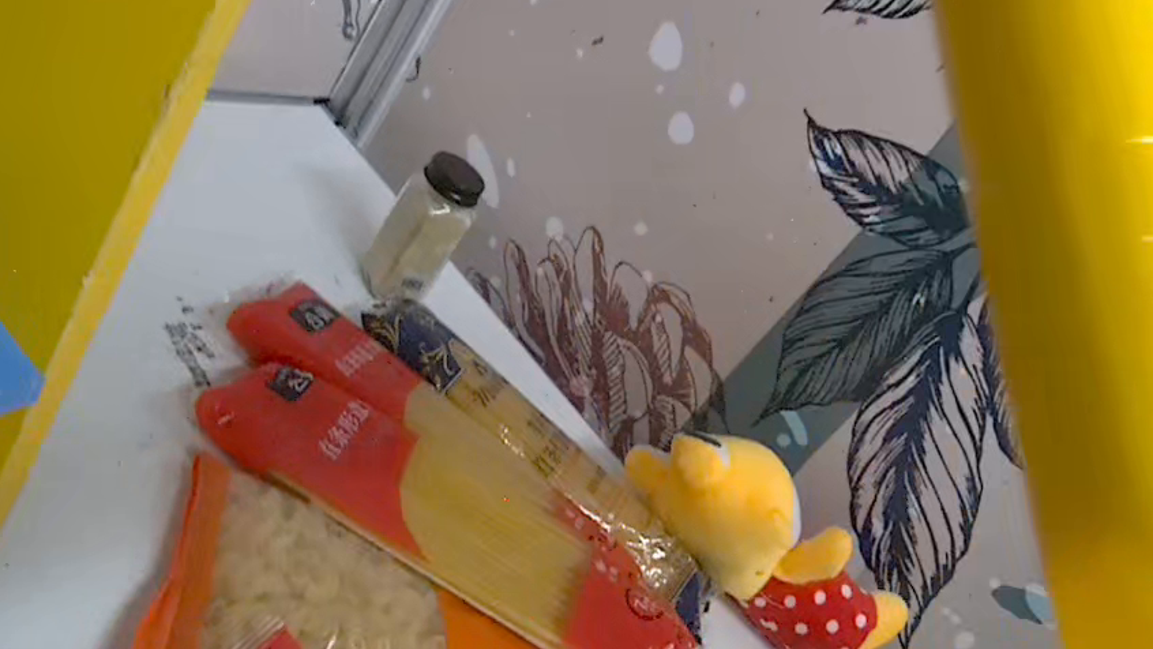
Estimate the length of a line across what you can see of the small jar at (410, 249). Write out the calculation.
Actual span ≈ 12.0 cm
Opposite edges: (375, 305), (466, 161)
Apparent span = √((466 − 375)² + (305 − 161)²) = 170 px
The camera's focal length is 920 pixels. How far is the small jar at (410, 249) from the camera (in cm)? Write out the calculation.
Distance from the camera = focal length × actual span / apparent span = 920 × 12.0 / 170 = 64.9 cm
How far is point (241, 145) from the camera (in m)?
0.72
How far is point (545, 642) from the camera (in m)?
0.45
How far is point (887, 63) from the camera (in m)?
0.64
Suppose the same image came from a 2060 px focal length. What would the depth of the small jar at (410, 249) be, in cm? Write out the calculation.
Distance from the camera = focal length × actual span / apparent span = 2060 × 12.0 / 170 = 145.4 cm
